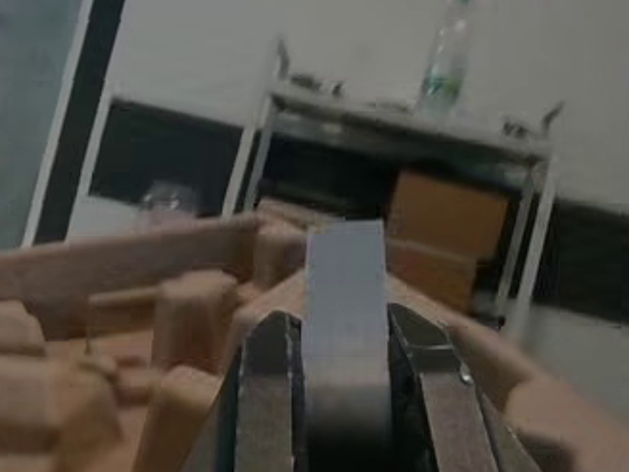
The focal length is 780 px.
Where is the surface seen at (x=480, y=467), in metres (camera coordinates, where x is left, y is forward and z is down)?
(-0.016, 0.075, 0.022)

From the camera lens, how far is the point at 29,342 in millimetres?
209

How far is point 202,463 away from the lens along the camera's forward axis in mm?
76

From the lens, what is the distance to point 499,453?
7.7cm

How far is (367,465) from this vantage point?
93 mm

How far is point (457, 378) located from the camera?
8.5cm

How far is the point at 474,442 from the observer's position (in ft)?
0.253

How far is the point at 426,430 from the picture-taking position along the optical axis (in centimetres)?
7.9

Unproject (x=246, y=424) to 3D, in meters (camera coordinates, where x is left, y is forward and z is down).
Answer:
(0.007, 0.078, 0.019)

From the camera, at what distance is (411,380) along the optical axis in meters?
0.087

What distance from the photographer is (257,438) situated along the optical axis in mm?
76
